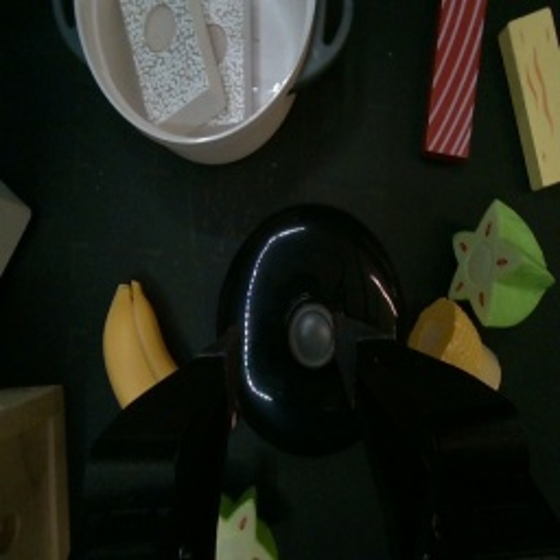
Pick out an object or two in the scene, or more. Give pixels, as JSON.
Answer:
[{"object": "red striped block", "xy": [456, 77]}, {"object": "yellow block", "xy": [532, 84]}]

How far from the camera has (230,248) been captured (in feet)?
0.755

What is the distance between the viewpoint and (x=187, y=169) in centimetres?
22.9
